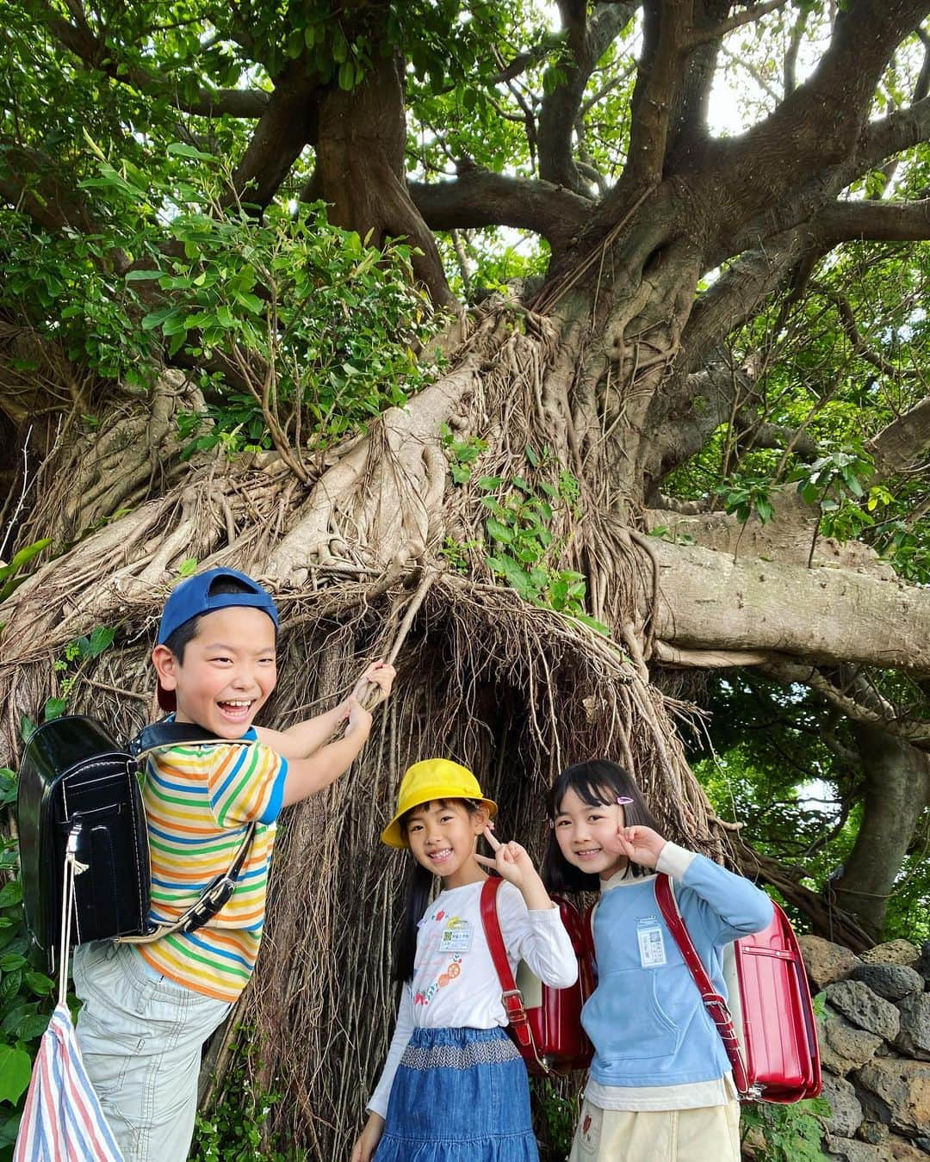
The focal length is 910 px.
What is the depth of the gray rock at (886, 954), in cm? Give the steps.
Edge pixels: (861, 954), (918, 958)
Actual size ≈ 28.5 cm
Apparent size = √((918 - 861)² + (958 - 954)²) = 57 px
Distance = focal length · actual size / apparent size = 910 · 28.5 / 57 = 455.0 cm
